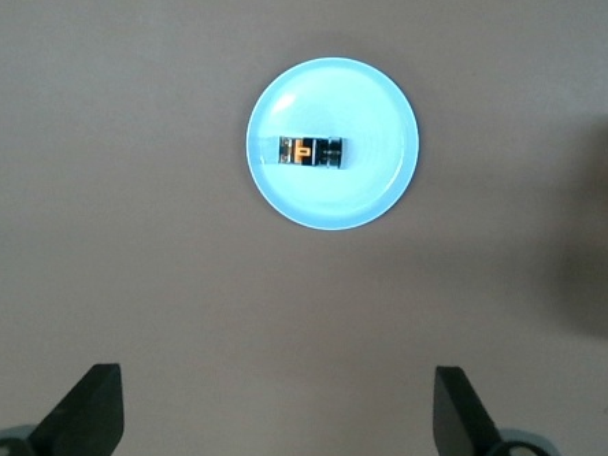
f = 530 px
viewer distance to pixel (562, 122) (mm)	568
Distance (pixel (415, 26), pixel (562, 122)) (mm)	192
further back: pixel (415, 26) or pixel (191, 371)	pixel (191, 371)
